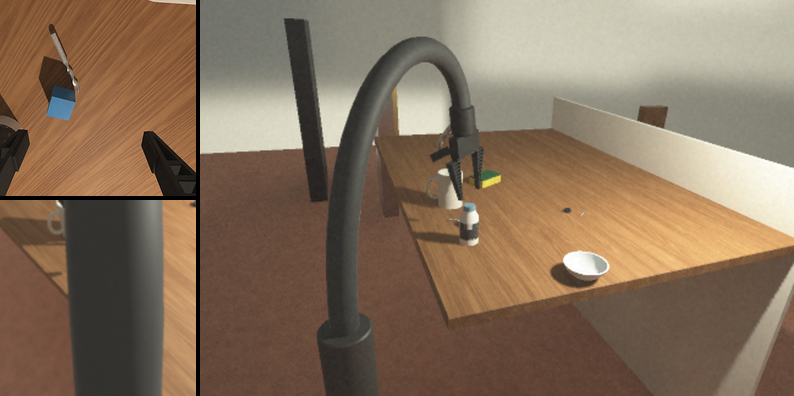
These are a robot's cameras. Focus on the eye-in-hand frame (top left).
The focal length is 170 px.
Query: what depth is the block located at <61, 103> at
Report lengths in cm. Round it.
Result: About 17 cm.
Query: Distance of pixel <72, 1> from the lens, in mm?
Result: It's roughly 150 mm from the lens.
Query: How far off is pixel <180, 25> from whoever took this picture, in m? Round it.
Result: Its depth is about 0.17 m.
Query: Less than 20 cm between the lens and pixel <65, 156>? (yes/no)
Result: No.
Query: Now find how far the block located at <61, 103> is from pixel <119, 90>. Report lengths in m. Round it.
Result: About 0.07 m.
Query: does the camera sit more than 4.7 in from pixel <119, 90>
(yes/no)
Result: Yes.
